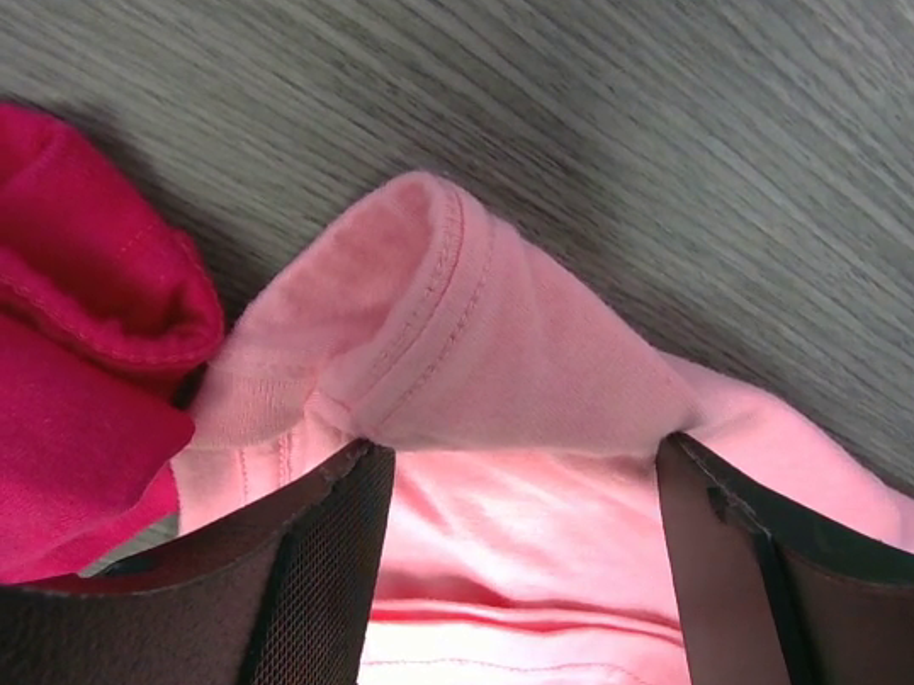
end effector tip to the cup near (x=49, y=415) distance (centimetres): No cup in view
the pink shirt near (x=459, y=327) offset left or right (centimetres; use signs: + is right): -1.2
